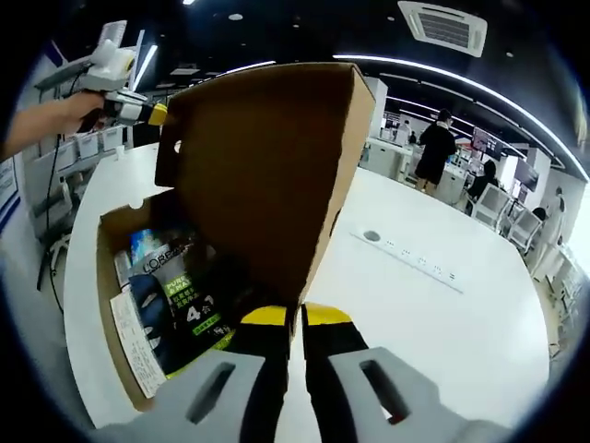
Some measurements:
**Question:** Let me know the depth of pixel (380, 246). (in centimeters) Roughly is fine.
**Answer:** The depth is 38 cm.

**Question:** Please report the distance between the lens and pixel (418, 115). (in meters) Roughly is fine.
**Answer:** 4.84 m.

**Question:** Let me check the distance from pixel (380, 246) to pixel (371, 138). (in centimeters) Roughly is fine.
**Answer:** It's about 323 cm.

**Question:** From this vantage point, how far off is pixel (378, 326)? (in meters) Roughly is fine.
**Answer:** The depth is 0.22 m.

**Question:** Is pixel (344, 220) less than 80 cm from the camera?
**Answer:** yes

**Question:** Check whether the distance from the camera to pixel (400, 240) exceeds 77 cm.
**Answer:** no

